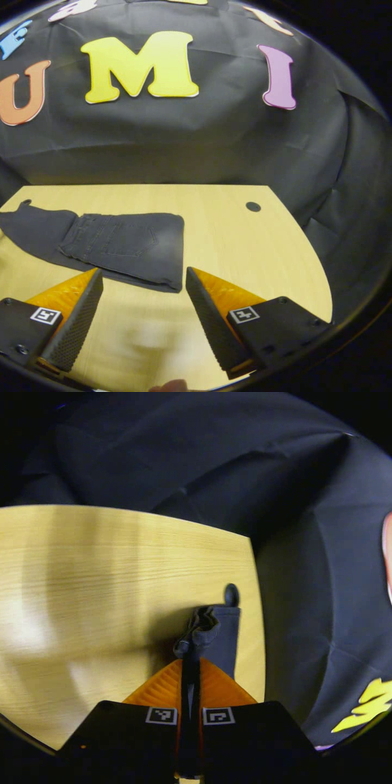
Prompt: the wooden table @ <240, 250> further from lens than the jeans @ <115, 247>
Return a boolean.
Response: True

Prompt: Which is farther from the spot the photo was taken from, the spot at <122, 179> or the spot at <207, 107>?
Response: The spot at <122, 179>.

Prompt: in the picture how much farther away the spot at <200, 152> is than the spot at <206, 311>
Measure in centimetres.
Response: 47.4 cm.

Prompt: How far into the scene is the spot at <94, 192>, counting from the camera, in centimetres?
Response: 56.3 cm.

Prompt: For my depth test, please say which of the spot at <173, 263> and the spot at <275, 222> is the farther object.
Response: The spot at <275, 222>.

